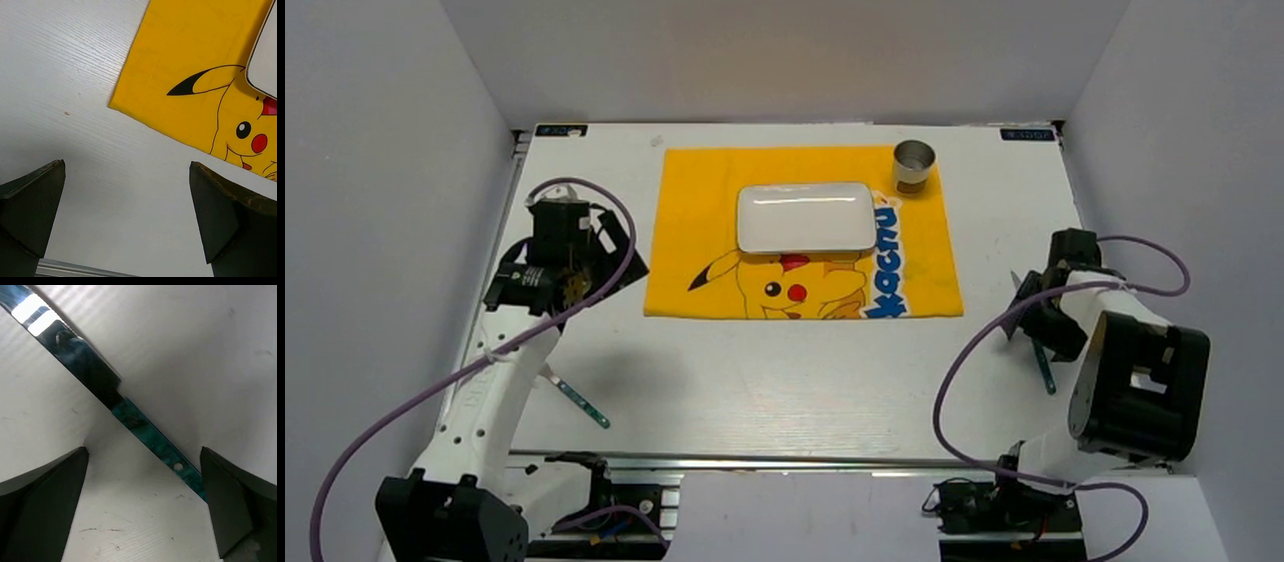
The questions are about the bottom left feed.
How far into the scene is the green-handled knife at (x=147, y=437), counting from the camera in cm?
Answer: Approximately 14.4 cm.
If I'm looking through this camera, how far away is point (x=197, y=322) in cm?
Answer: Approximately 11.3 cm.
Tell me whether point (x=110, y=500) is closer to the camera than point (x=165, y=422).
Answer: No.
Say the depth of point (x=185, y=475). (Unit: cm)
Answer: Approximately 15.9 cm.
